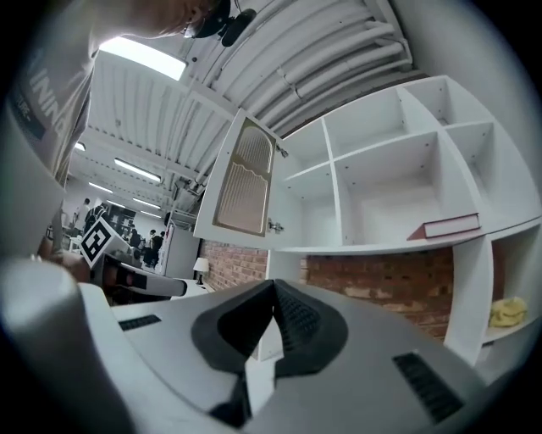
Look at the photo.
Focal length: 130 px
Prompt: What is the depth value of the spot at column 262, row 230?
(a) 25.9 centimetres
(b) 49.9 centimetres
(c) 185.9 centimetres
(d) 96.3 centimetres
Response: (b)

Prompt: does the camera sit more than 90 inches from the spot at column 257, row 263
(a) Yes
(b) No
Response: (b)

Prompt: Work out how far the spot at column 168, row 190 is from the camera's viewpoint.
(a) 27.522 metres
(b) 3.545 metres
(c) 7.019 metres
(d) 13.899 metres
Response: (b)

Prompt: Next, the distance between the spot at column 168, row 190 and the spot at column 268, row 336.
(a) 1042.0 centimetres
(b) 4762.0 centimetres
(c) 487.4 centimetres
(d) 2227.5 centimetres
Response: (c)

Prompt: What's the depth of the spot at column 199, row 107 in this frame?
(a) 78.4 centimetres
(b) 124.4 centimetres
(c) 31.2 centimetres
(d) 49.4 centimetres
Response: (b)

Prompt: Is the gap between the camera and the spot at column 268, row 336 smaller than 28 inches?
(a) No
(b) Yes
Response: (b)

